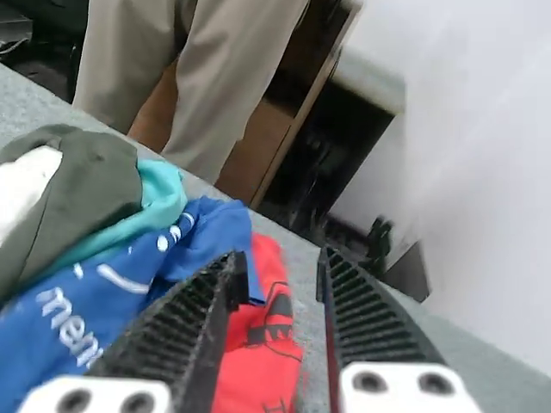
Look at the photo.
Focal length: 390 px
> Who is nearer to the camera, the red shirt near x=258, y=362 or the surface at x=475, y=358? Answer in a sentence.
Measured from the camera, the closer of the red shirt near x=258, y=362 and the surface at x=475, y=358 is the red shirt near x=258, y=362.
> In this picture, how far from the camera is the surface at x=528, y=38? Answer in mm. Answer in a sentence.
The surface at x=528, y=38 lies at roughly 1079 millimetres from the camera.
> Is distance camera to the surface at x=352, y=135 smaller than 3000 millimetres?
yes
> Distance between the red shirt near x=258, y=362 and the surface at x=488, y=97 please
Answer in mm. Answer in a sentence.
Between the red shirt near x=258, y=362 and the surface at x=488, y=97, the distance is 1179 millimetres.
